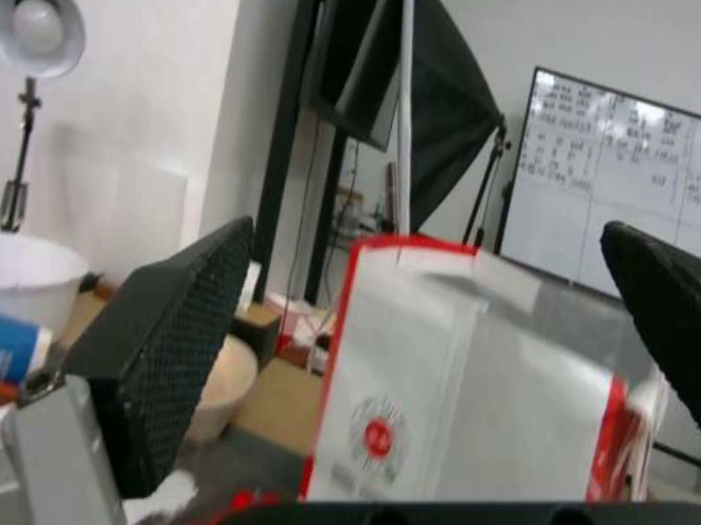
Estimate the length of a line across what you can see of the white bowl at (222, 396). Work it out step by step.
True size ≈ 15.1 cm
Edges: (202, 441), (246, 345)
Apparent size = √((246 - 202)² + (441 - 345)²) = 106 px
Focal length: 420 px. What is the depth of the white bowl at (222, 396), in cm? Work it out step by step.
Distance = focal length × true size / apparent size = 420 × 15.1 / 106 = 59.8 cm
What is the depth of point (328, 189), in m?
1.435
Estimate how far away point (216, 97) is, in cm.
84.4
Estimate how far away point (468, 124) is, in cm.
136.6
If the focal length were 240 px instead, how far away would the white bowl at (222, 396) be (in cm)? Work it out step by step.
Distance = focal length × true size / apparent size = 240 × 15.1 / 106 = 34.2 cm
